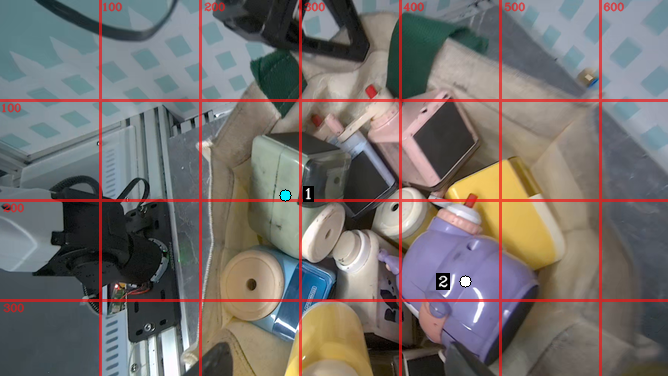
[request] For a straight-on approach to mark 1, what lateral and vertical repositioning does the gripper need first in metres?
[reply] Go 0.039 meters to the left and 0.023 meters up.
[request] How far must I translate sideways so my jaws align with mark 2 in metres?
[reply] About 0.073 meters to the right.
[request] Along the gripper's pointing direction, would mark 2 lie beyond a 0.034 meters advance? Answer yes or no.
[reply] Yes.
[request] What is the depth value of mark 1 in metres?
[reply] I'd estimate 0.177 meters.
